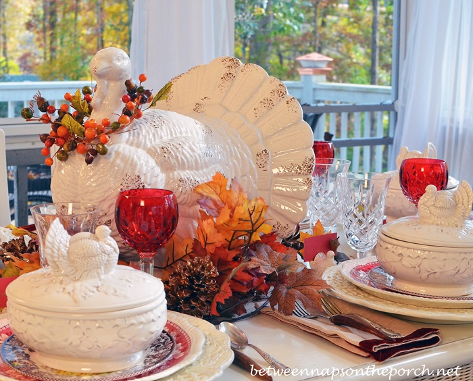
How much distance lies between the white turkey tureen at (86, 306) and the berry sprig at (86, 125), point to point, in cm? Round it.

33 cm

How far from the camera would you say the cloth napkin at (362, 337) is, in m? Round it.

1.09 m

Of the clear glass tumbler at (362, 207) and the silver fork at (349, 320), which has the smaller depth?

the silver fork

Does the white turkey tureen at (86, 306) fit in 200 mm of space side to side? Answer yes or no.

yes

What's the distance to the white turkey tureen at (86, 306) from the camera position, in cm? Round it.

92 cm

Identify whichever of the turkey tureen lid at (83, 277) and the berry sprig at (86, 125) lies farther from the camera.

the berry sprig

